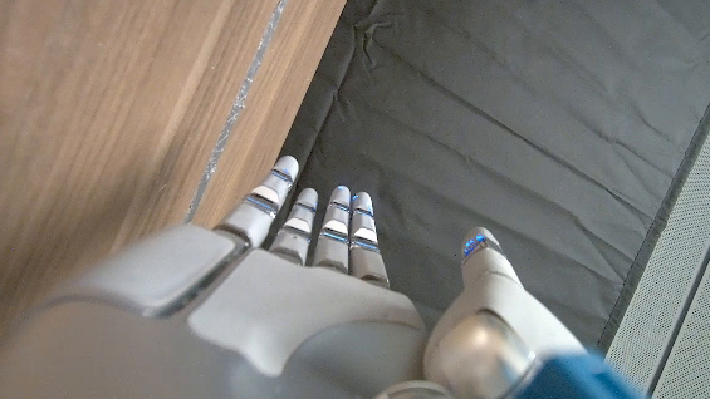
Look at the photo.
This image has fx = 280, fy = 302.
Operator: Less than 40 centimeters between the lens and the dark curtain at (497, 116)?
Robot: no
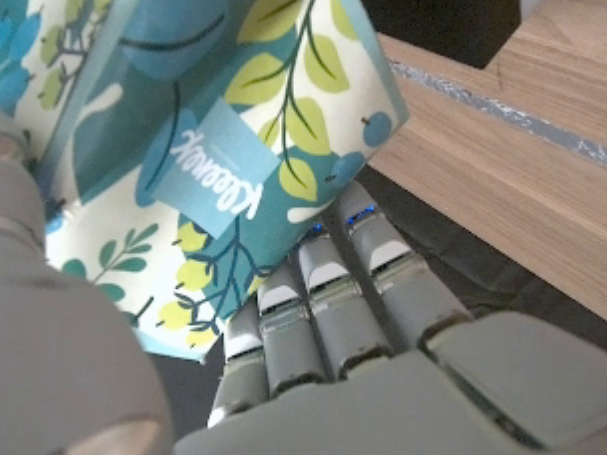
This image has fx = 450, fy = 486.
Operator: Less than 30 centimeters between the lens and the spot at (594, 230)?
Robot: no
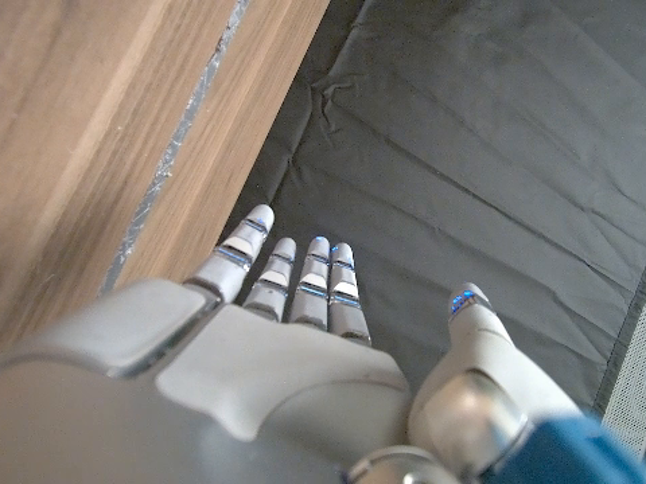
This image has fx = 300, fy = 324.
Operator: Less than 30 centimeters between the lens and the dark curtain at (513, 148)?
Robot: no
